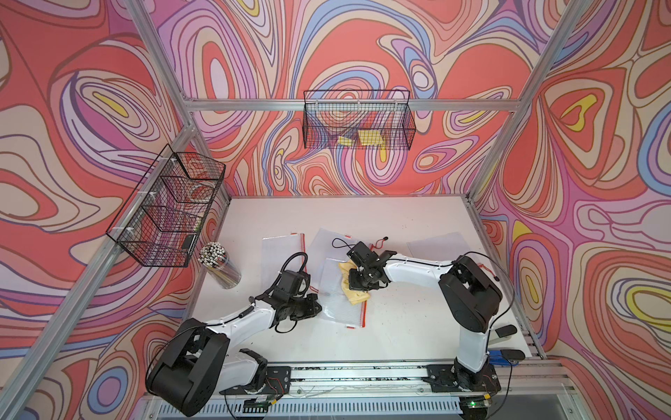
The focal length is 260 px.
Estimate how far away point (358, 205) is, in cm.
125.9
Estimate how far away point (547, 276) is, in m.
0.82
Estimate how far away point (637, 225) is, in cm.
56.9
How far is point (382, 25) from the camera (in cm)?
76.4
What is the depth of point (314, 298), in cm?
79.4
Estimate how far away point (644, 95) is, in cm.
55.4
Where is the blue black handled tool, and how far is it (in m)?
(500, 361), 0.772 m
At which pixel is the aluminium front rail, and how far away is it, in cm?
(536, 378), 76.7 cm
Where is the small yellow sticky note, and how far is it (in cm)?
(343, 140), 83.9 cm
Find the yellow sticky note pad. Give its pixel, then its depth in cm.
(367, 136), 91.5 cm
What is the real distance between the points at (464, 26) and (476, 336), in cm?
85.7
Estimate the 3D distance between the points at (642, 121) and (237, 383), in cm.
107.6
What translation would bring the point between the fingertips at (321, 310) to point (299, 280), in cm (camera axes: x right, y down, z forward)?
-5.4, -13.4, -13.5
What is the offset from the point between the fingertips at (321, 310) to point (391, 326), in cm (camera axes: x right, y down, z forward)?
23.5, 4.7, -1.3
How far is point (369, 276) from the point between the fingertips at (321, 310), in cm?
26.3
